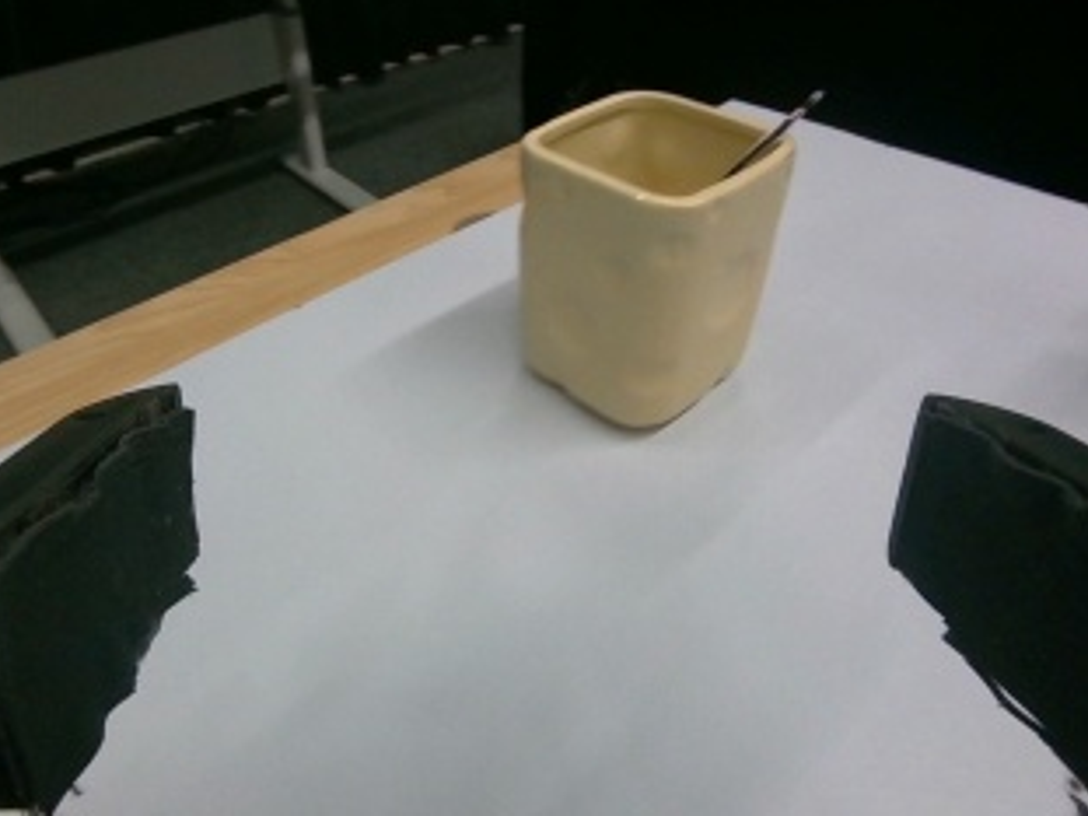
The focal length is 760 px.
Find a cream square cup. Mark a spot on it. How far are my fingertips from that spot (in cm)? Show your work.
Where the fingertips would meet: pixel (541, 439), depth ≈ 11.2 cm
Cream square cup: pixel (645, 229), depth ≈ 25.7 cm
Forward = object depth - fingertip depth = 25.7 - 11.2 = 14.5 cm
Right of the fingertips ≈ 4.9 cm
Down from the fingertips ≈ -6.3 cm
Distance = √(forward² + right² + down²) = √(14.5² + 4.9² + (-6.3)²) = 16.6 cm
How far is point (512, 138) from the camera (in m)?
2.046
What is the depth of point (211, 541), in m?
0.290
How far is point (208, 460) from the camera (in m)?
0.322
